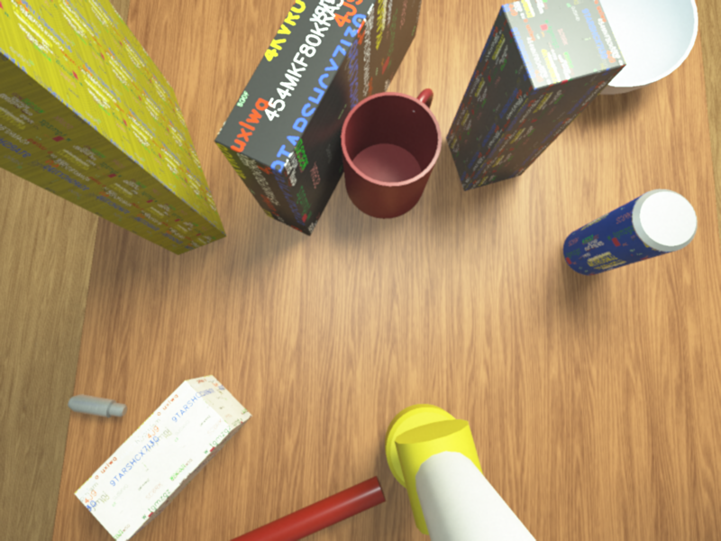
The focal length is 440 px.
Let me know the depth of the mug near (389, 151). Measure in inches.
19.9 in

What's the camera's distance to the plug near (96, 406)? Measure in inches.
17.5 in

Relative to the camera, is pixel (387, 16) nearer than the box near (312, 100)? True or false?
False

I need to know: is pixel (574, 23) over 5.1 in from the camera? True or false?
True

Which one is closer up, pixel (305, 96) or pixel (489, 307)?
Pixel (305, 96)

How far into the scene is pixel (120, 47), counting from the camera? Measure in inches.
14.3 in

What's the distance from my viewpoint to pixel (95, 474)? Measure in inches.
15.0 in

